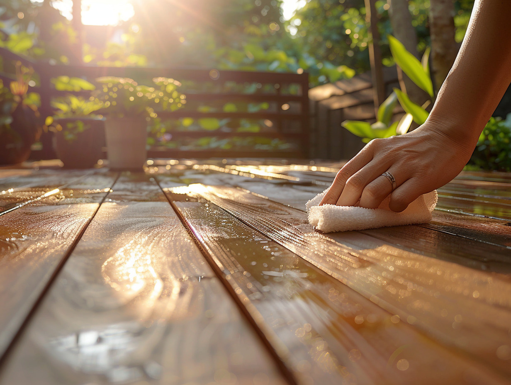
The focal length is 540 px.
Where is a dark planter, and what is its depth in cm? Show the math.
Location: (81, 144)
Edge pixels: (60, 159), (103, 127)
Size in pixels = sqrt((103 - 60)^2 + (159 - 127)^2) = 54 px
Actual size ≈ 23.6 cm
Depth = focal length * actual size / size in pixels = 540 * 23.6 / 54 = 236.0 cm
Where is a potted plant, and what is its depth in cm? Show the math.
Location: (132, 115)
Edge pixels: (111, 167), (154, 77)
Size in pixels = sqrt((154 - 111)^2 + (167 - 77)^2) = 100 px
Actual size ≈ 40.3 cm
Depth = focal length * actual size / size in pixels = 540 * 40.3 / 100 = 217.6 cm
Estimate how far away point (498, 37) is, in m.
1.070
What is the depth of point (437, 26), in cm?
240.7
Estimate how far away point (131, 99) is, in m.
2.133
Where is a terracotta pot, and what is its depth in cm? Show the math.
Location: (126, 142)
Edge pixels: (125, 118), (127, 169)
Size in pixels = sqrt((127 - 125)^2 + (169 - 118)^2) = 51 px
Actual size ≈ 21.2 cm
Depth = focal length * actual size / size in pixels = 540 * 21.2 / 51 = 224.5 cm
